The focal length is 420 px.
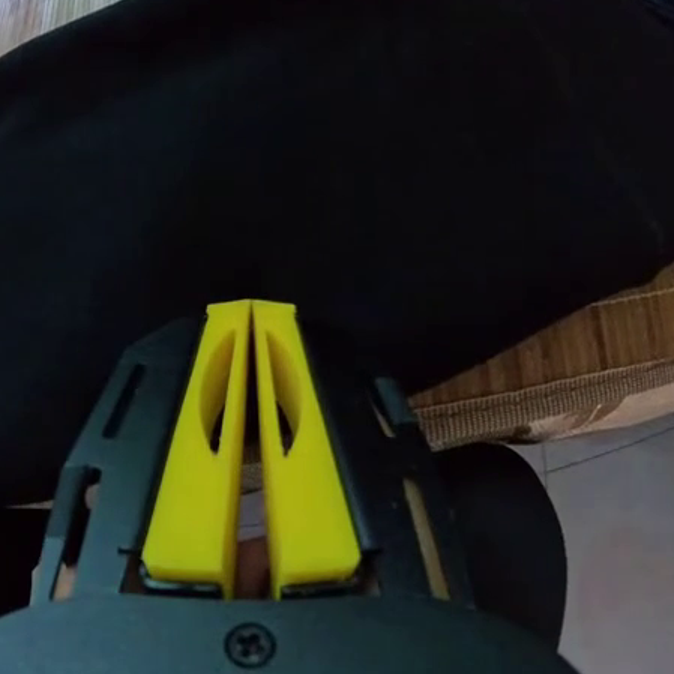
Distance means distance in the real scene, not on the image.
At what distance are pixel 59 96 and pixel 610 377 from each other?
15.23 inches

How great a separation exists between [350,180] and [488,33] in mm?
133

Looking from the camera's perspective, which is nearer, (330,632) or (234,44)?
(330,632)

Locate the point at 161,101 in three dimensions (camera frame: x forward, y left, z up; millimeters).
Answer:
(211, 101, 142)

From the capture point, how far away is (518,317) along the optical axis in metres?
0.19

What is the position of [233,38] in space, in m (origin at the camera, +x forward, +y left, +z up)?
(0.212, 0.057, 0.184)

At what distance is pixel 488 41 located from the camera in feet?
0.67

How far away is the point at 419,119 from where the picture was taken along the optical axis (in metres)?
0.20

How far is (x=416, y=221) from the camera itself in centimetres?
19.6

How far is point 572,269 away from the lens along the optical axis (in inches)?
7.71

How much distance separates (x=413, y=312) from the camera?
18.7 centimetres

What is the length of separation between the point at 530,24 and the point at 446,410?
0.23 meters

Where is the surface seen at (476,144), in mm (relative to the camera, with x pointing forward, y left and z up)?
(202, -76, 98)

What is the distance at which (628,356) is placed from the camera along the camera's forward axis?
223 millimetres

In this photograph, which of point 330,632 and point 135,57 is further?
point 135,57

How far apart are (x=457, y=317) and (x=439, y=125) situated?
103 millimetres

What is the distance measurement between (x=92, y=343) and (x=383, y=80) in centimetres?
21.3

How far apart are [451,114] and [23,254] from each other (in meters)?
0.26

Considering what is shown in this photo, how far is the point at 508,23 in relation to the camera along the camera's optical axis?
0.20 metres

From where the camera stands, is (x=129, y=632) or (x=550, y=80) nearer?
(x=129, y=632)

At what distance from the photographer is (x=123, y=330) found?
0.620 feet
